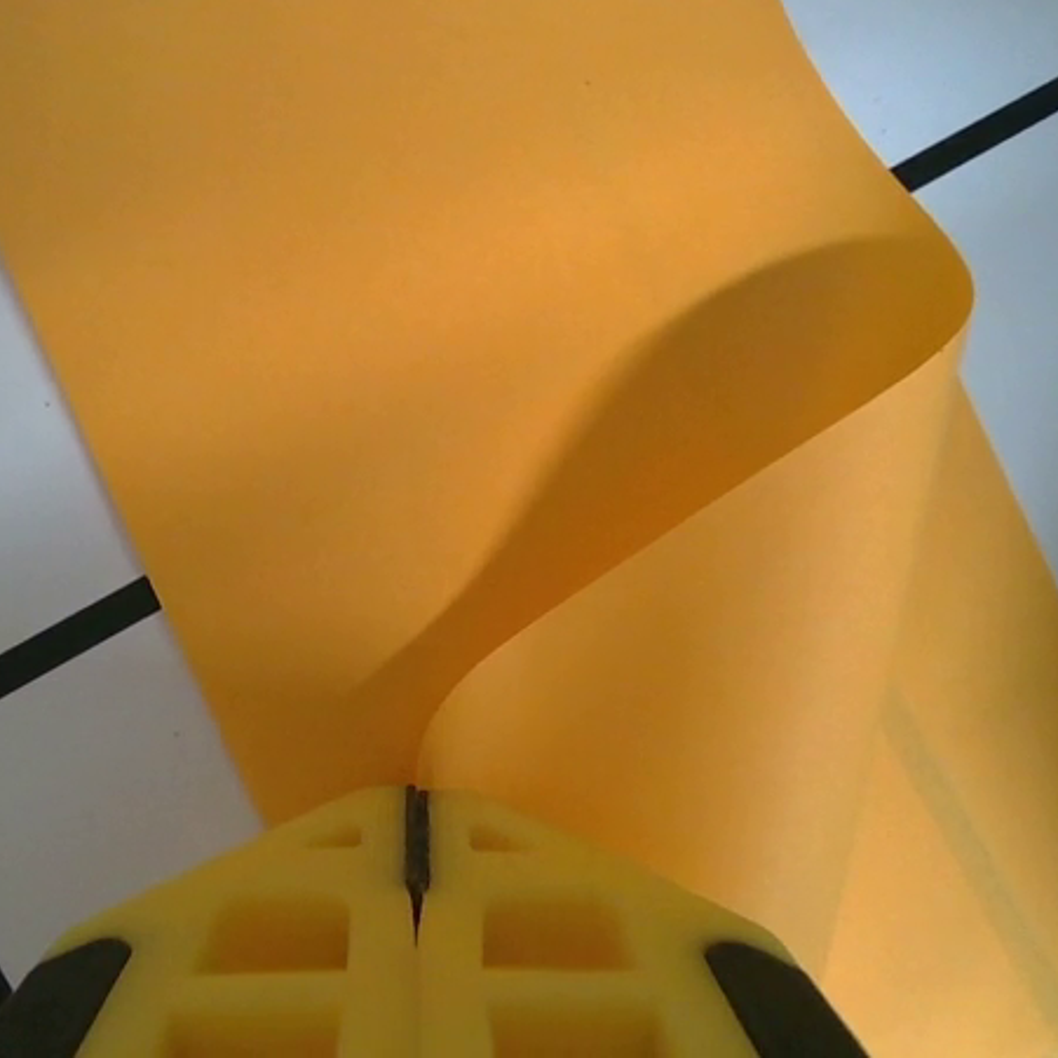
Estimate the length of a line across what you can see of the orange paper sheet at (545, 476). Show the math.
Actual size ≈ 10.6 cm
Opposite edges: (184, 644), (967, 281)
Size in pixels = √((967 − 184)² + (644 − 281)²) = 863 px
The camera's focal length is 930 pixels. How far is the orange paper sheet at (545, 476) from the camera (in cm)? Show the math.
Distance from the camera = focal length × actual size ÷ size in pixels = 930 × 10.6 ÷ 863 = 11.4 cm
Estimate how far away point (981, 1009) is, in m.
0.108
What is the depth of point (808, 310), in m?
0.113
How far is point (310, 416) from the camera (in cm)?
10.2
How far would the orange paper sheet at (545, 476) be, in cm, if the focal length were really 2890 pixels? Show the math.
Distance from the camera = focal length × actual size ÷ size in pixels = 2890 × 10.6 ÷ 863 = 35.5 cm
